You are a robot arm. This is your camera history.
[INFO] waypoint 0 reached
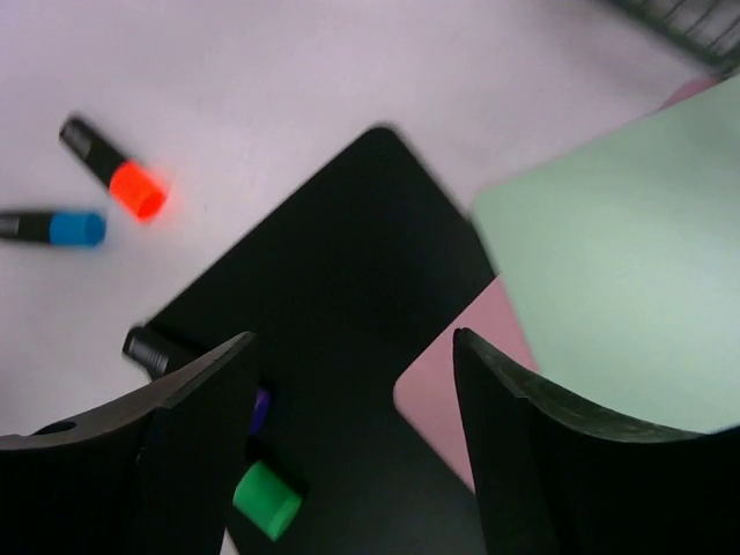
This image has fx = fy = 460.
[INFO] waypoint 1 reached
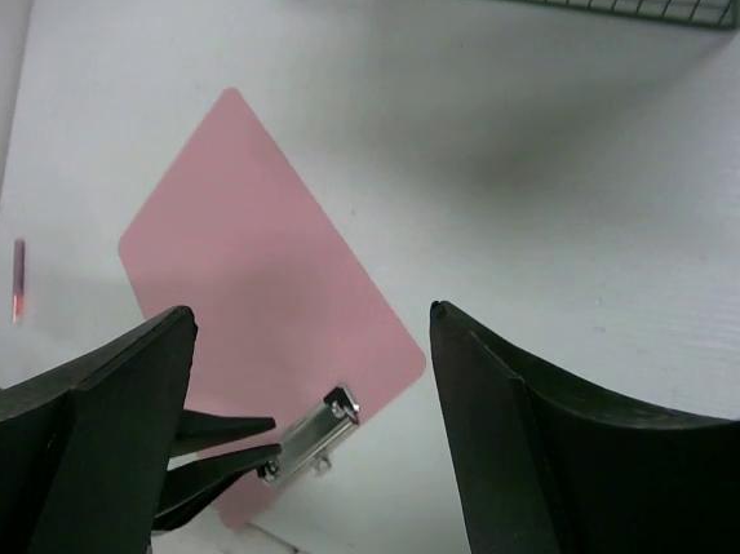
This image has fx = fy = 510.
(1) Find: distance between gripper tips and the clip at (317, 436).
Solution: 0.230 m
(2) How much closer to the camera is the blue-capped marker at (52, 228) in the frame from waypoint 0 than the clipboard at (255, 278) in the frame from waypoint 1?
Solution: 0.101 m
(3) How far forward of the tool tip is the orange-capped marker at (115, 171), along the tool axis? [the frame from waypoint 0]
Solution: 0.166 m
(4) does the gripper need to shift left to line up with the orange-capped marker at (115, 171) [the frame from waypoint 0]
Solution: yes
